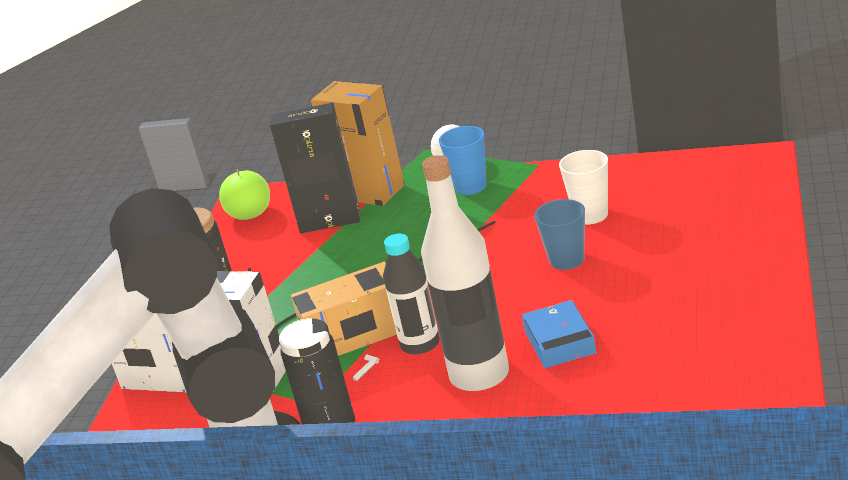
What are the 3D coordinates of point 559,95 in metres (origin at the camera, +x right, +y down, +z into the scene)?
(0.423, -0.451, 4.215)

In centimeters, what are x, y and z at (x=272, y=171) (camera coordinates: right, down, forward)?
(-46.5, -21.0, 414.3)

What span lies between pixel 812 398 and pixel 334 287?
2.019ft

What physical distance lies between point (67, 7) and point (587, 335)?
4.254 m

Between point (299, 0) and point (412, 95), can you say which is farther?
point (299, 0)

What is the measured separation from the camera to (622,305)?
1.741m

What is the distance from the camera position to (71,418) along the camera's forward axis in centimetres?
324.7

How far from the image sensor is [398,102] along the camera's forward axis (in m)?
4.389

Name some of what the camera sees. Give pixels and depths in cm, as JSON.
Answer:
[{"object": "cup", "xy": [587, 182], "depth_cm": 187.5}, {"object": "box", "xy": [559, 334], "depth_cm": 166.5}]

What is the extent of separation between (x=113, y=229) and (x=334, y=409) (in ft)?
1.127

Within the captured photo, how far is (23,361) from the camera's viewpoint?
1.368 meters

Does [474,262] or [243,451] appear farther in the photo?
[474,262]

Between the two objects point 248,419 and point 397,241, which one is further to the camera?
point 397,241

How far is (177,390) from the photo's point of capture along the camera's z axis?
69.28 inches

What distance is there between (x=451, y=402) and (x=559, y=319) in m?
0.176

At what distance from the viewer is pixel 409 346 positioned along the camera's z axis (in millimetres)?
1731

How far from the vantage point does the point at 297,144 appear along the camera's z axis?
197.2 cm

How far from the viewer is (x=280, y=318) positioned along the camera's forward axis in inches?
73.37
